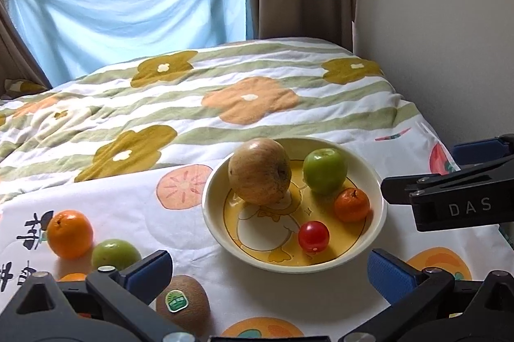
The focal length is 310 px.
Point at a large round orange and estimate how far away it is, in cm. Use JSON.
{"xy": [70, 229], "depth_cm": 28.9}
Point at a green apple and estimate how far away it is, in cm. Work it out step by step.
Pixel: (326, 167)
Opposite edges: (324, 148), (324, 194)
Size in pixels = 194 - 148 = 46 px
Actual size ≈ 5.3 cm
Distance = focal length * actual size / size in pixels = 310 * 5.3 / 46 = 35.7 cm
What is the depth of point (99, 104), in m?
0.979
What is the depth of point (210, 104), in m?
0.894
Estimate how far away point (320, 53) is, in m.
1.164
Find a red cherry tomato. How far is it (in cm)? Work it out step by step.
Pixel: (314, 234)
Opposite edges: (313, 221), (313, 253)
Size in pixels = 253 - 221 = 32 px
Actual size ≈ 3.2 cm
Distance = focal length * actual size / size in pixels = 310 * 3.2 / 32 = 31.0 cm
